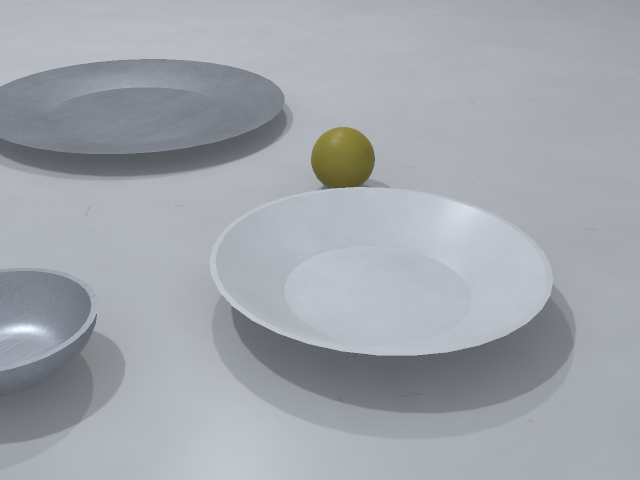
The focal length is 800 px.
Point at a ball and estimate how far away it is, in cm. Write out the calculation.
Location: (342, 158)
Edges: (311, 158), (374, 158)
Apparent size = 374 - 311 = 63 px
Actual size: about 4.1 cm
Depth = focal length * actual size / apparent size = 800 * 4.1 / 63 = 52.1 cm
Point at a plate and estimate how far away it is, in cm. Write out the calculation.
Location: (381, 271)
Edges: (210, 264), (552, 278)
Apparent size = sqrt((552 - 210)^2 + (278 - 264)^2) = 342 px
Actual size: about 16.9 cm
Depth = focal length * actual size / apparent size = 800 * 16.9 / 342 = 39.5 cm
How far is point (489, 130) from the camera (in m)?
0.653
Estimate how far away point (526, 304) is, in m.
0.378
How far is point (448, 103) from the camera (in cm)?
71.4
